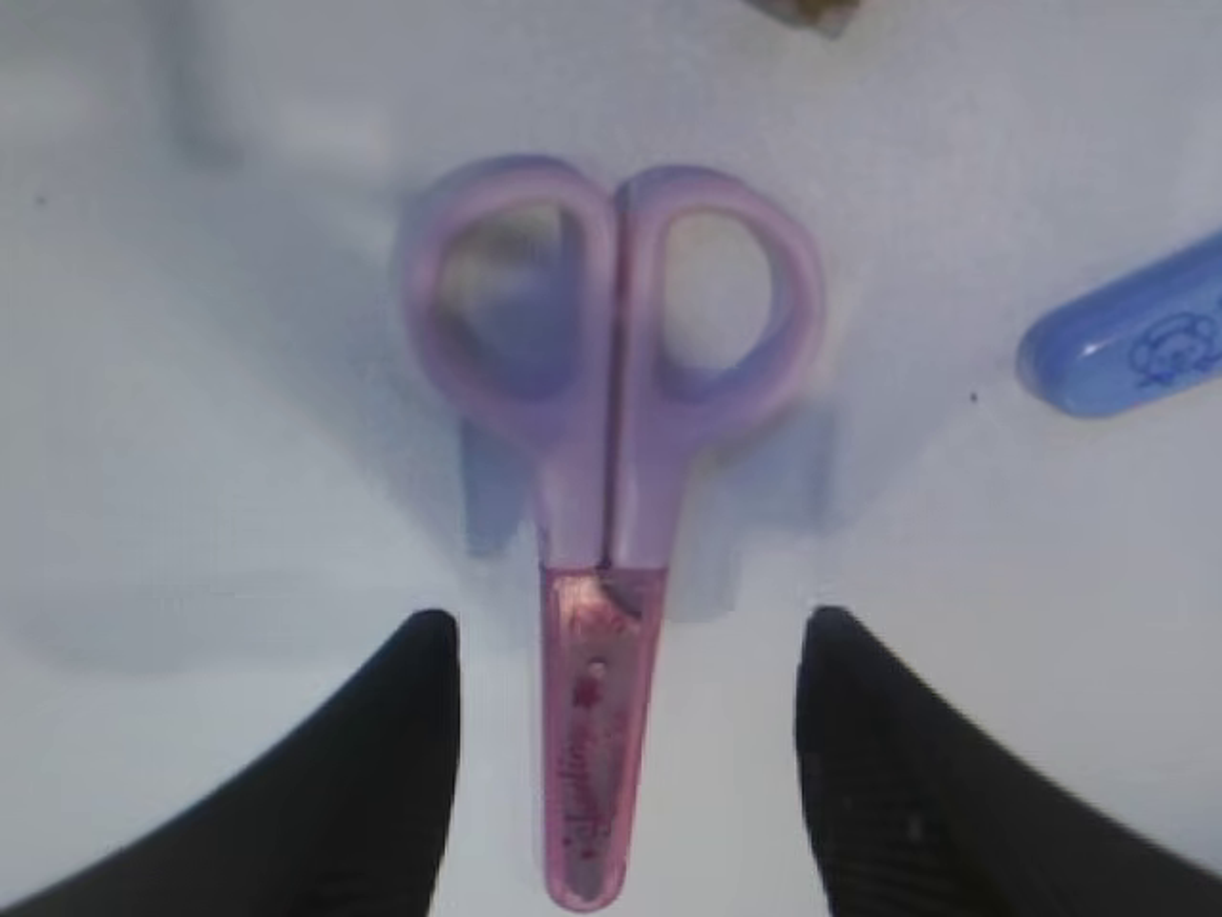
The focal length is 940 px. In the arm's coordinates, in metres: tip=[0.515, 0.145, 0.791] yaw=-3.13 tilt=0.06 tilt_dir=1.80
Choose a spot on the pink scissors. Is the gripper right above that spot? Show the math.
Pink scissors: at (608, 516)
Going straight down, the gripper lands at: (629, 610)
Offset right in the picture ≈ -0.003 m
Offset up in the picture ≈ 0.015 m
Picture right, in the arm's axes = (cos(yaw), sin(yaw)) = (cos(-3.13), sin(-3.13)) = (-1.000, -0.012)
Picture up, in the arm's axes = (-sin(yaw), cos(yaw)) = (0.012, -1.000)
Move = offset right × picture right + offset up × picture up = -0.003 × (-1.000, -0.012) + 0.015 × (0.012, -1.000) = (0.003, -0.015) m
Target = tip + move = (0.515, 0.145) + (0.003, -0.015) = (0.518, 0.130) m
Length of the move = √(0.003² + (-0.015)²) = 0.015 m
Lined up (within 0.02 m)? 0.015 < 0.02, so yes
